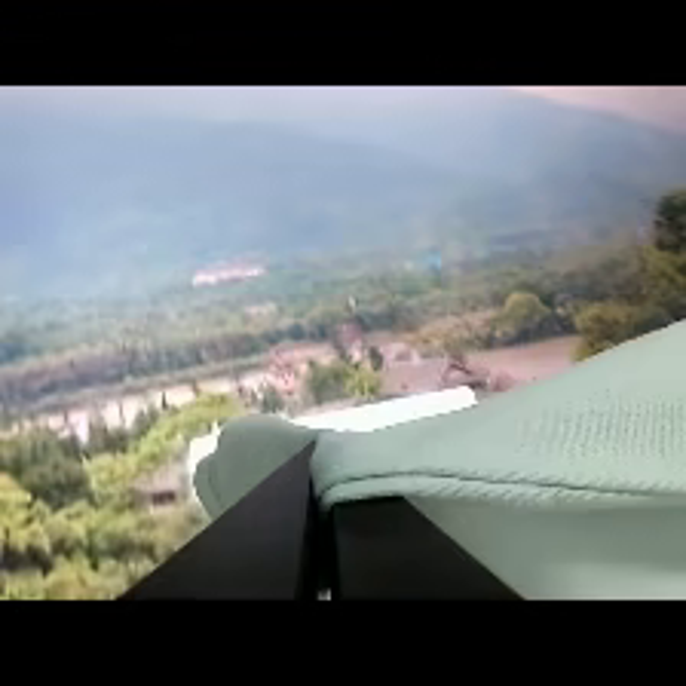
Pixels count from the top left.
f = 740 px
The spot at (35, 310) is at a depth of 50.9 cm.
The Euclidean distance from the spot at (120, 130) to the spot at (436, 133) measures 26.9 cm.
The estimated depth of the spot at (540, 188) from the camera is 66.9 cm.
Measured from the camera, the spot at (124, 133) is 57.1 cm away.
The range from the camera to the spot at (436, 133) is 64.8 cm.
